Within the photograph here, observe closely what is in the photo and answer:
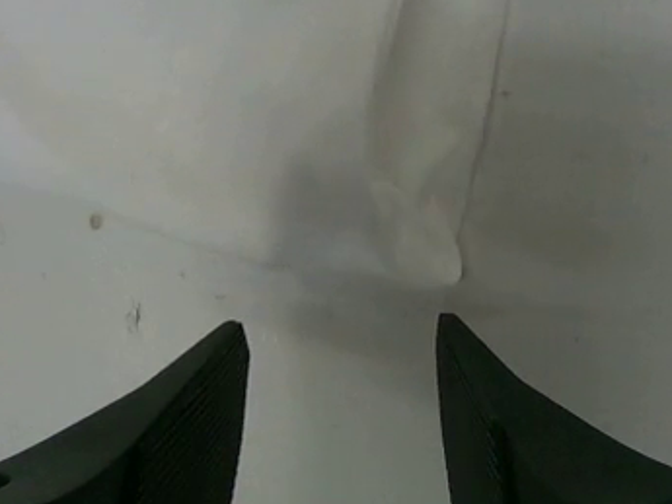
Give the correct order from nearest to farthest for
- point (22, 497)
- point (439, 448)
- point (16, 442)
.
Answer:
1. point (22, 497)
2. point (439, 448)
3. point (16, 442)

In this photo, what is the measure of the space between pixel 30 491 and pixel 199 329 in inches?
4.79

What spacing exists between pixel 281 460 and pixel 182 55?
0.10m

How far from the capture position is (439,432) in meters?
0.17

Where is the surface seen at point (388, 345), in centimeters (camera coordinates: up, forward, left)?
(-2.0, 16.5, -1.1)

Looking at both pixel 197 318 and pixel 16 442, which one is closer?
pixel 197 318

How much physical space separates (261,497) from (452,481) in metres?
0.07

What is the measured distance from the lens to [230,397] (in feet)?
0.45

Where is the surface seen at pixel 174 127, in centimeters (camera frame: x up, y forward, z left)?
(2.9, 18.0, 3.8)

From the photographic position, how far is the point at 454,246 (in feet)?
0.50

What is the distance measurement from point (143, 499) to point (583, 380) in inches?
3.54

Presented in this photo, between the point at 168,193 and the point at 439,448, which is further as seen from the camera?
the point at 168,193

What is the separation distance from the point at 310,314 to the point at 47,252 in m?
0.09

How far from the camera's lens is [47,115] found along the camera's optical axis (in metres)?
0.20

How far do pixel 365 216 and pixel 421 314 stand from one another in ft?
0.08

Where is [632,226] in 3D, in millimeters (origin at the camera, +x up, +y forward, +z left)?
(4, 133, -52)

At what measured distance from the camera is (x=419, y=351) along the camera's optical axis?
0.16 meters

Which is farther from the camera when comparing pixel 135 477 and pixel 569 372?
pixel 569 372

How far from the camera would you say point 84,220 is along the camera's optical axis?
20.4 centimetres

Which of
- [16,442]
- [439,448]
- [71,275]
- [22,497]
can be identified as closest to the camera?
[22,497]

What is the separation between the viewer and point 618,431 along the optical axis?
144 millimetres

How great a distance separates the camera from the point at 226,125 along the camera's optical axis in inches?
6.78

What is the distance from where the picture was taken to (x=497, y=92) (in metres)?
0.14
